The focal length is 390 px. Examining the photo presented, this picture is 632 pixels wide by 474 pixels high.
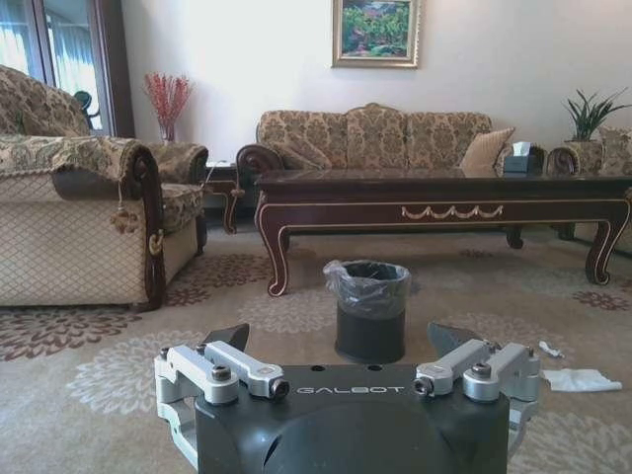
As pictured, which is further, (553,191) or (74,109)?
(74,109)

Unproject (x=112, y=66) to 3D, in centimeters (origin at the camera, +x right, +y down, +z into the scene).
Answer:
(-162.8, -138.6, 305.2)

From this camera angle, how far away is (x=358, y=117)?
3.37 m

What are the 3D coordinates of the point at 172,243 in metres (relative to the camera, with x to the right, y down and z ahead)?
(-0.664, 0.007, 1.770)

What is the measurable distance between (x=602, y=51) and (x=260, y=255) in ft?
12.21

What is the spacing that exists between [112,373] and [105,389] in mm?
78

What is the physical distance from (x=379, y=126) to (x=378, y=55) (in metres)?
0.70

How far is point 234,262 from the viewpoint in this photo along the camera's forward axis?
2224 millimetres

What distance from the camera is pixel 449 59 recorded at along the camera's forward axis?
11.567 feet

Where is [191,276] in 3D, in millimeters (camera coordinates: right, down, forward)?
(-647, 174, 1983)

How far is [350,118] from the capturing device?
3.37 meters

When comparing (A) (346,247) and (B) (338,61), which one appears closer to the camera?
(A) (346,247)

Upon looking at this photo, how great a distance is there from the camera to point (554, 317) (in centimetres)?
147.5

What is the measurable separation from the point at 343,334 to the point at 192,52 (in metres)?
3.15

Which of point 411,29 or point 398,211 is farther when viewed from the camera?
point 411,29

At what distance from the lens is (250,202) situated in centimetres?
328.6

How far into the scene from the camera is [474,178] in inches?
64.26

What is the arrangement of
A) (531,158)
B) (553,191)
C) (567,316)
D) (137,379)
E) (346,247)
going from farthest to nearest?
(346,247) > (531,158) > (553,191) > (567,316) > (137,379)

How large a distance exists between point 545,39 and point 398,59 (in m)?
1.37

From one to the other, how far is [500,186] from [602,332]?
668 mm

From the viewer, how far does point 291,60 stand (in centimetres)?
344.8

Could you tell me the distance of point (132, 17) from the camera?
328.3 centimetres

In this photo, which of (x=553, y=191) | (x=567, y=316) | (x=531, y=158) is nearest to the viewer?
(x=567, y=316)
